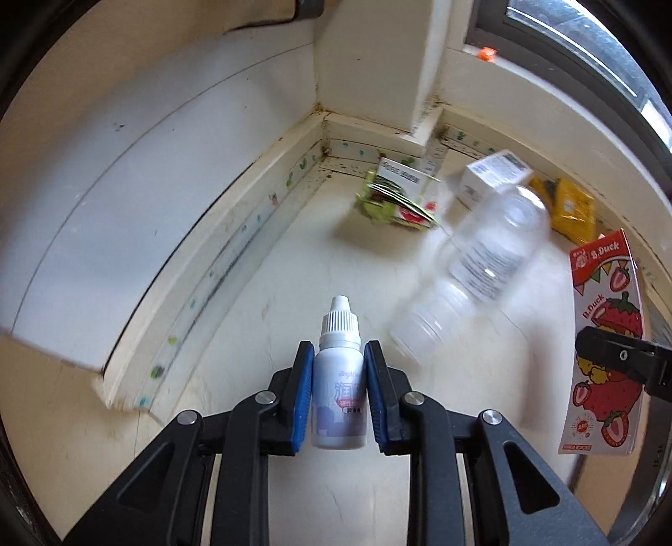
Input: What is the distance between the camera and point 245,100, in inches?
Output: 4.6 in.
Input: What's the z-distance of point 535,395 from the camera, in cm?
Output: 12.0 cm.
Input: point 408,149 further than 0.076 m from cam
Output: Yes.
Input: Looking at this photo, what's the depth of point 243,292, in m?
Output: 0.154 m.
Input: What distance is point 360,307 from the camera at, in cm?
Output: 15.0 cm.
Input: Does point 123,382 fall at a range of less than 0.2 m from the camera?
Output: Yes.
